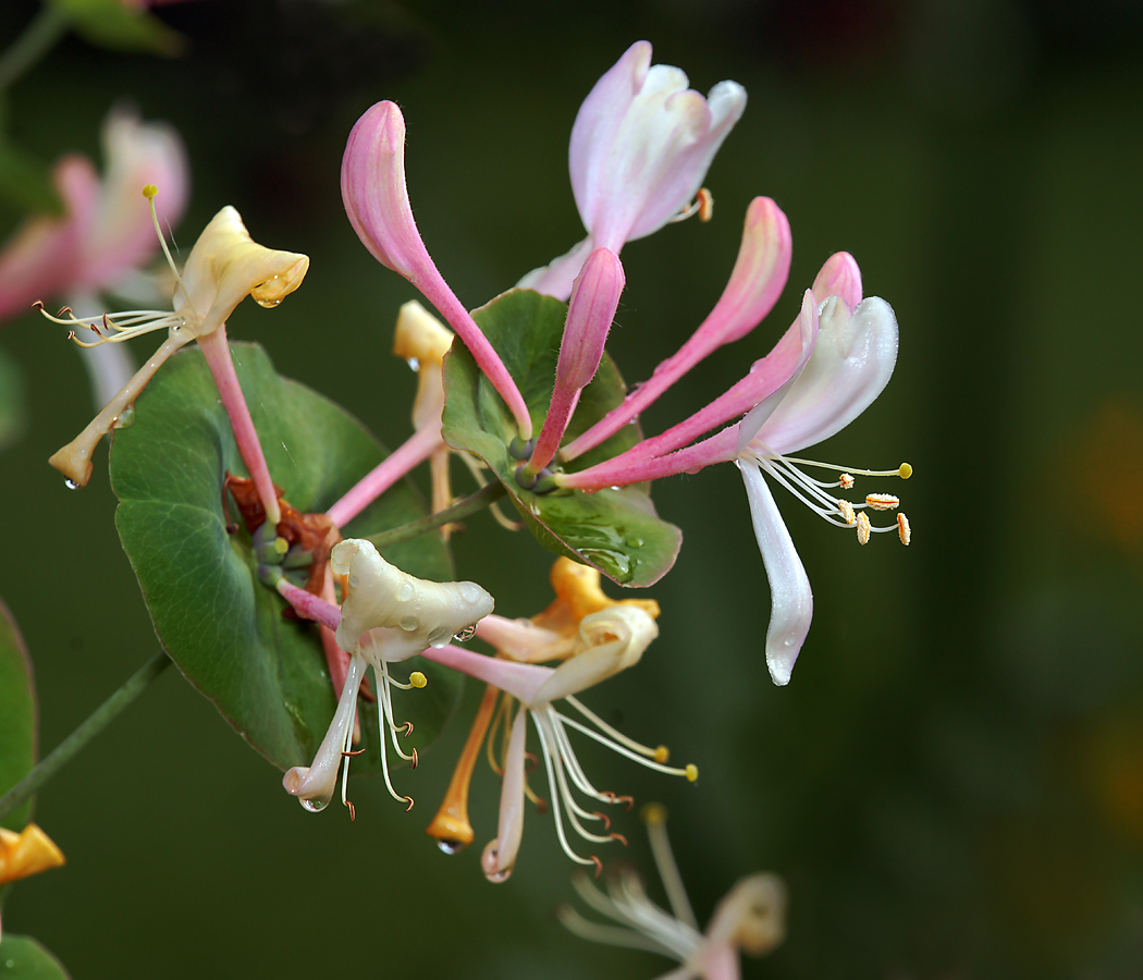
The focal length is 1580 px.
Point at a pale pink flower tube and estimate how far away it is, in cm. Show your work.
Pixel: (404, 236)
Edges: (353, 127), (525, 438)
Size in pixels = √((525 − 353)² + (438 − 127)²) = 355 px
True size ≈ 3.7 cm
Distance = focal length × true size ÷ size in pixels = 1580 × 3.7 ÷ 355 = 16.5 cm
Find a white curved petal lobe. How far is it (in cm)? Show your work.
Pixel: (779, 576)
Edges: (757, 464), (789, 682)
Size in pixels = √((789 − 757)² + (682 − 464)²) = 220 px
True size ≈ 2.2 cm
Distance = focal length × true size ÷ size in pixels = 1580 × 2.2 ÷ 220 = 15.8 cm
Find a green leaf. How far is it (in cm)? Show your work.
Pixel: (224, 564)
Edges: (180, 355), (355, 770)
Size in pixels = √((355 − 180)² + (770 − 355)²) = 450 px
True size ≈ 5.0 cm
Distance = focal length × true size ÷ size in pixels = 1580 × 5.0 ÷ 450 = 17.6 cm
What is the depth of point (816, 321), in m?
0.153
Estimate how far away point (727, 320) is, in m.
0.183
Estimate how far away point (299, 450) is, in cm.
19.5
